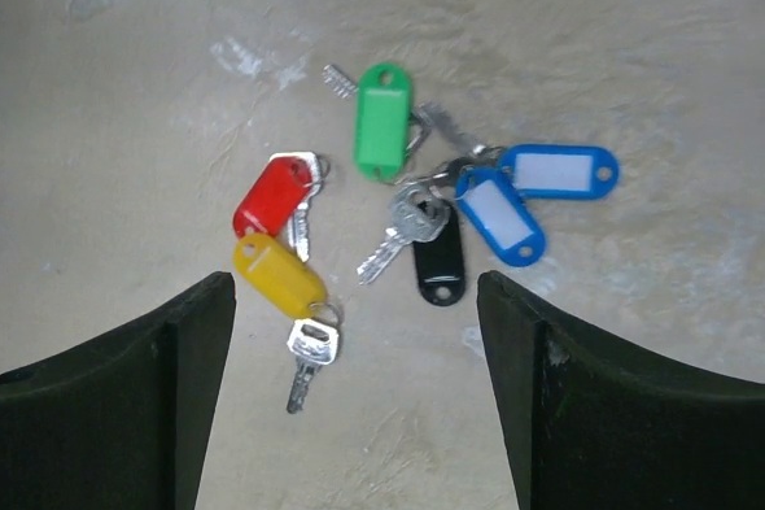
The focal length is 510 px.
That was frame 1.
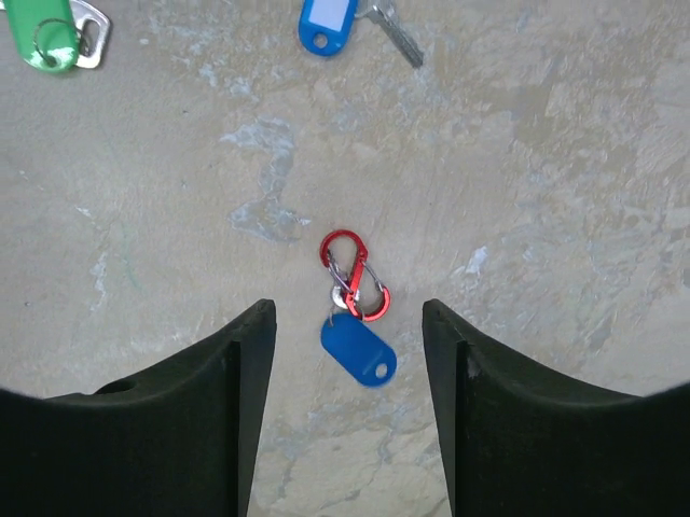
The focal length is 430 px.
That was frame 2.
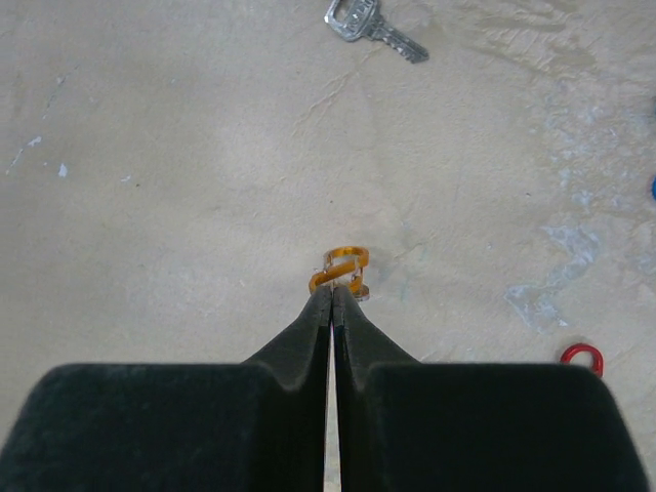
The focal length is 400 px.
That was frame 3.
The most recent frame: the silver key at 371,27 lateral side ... right
